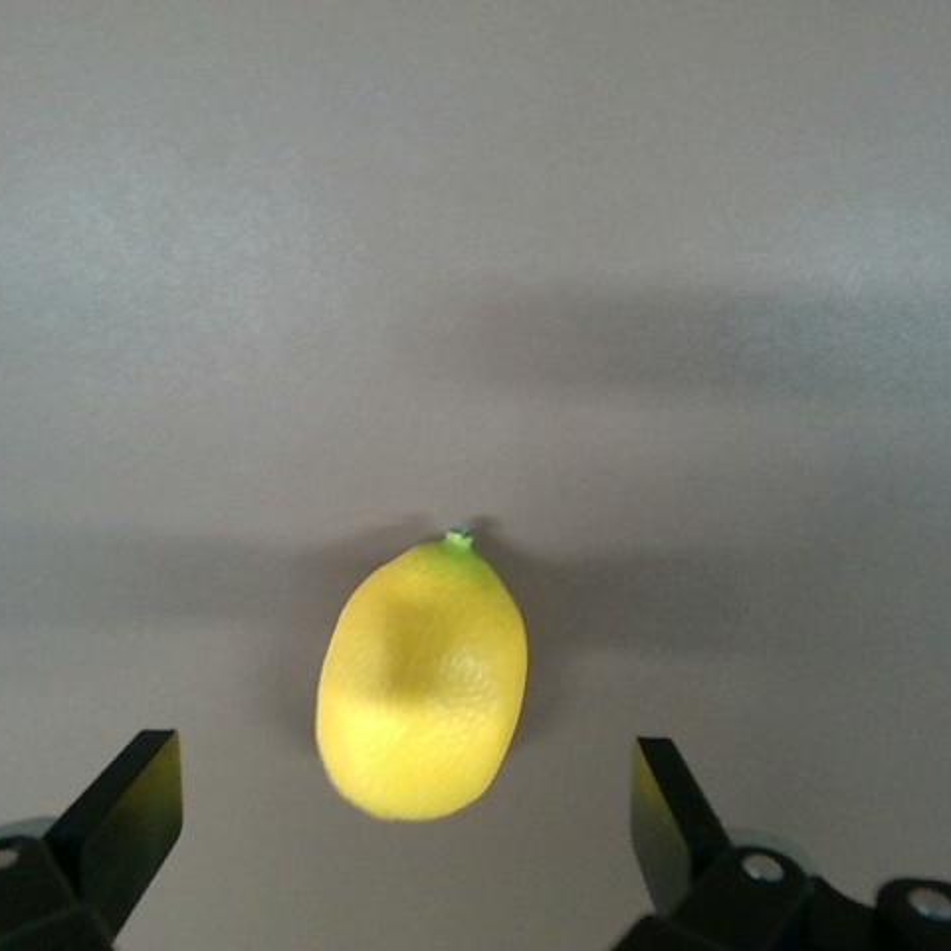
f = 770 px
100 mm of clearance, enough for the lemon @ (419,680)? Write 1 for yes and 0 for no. 1
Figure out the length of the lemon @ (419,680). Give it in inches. It's about 3.4 in long.
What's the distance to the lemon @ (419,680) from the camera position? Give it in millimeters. Looks like 212 mm.
